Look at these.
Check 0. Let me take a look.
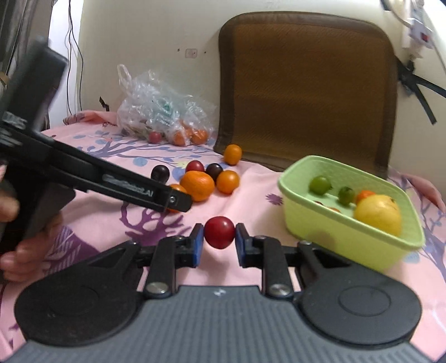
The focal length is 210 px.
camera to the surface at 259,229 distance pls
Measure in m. Roughly 0.207 m.
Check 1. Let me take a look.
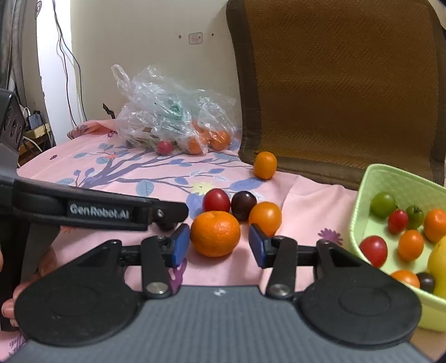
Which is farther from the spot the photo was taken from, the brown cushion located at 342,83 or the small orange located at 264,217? The brown cushion.
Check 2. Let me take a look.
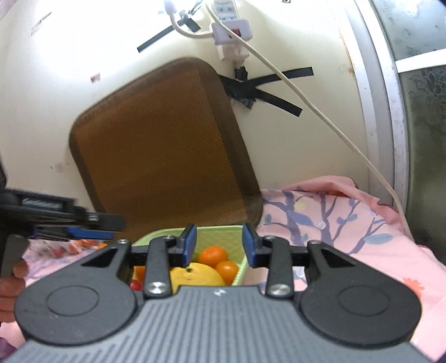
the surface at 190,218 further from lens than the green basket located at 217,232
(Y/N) Y.
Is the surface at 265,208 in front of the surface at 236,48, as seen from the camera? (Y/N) N.
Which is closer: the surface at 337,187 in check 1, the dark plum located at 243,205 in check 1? The dark plum located at 243,205 in check 1.
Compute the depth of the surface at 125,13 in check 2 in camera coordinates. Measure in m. Roughly 0.329 m.
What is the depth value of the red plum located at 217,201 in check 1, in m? Roughly 0.193 m.
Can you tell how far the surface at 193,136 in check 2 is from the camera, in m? Roughly 0.367 m.
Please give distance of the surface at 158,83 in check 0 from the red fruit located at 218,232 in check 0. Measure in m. Roughly 0.467 m.
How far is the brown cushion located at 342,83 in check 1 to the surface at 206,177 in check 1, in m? Roughly 0.243 m.
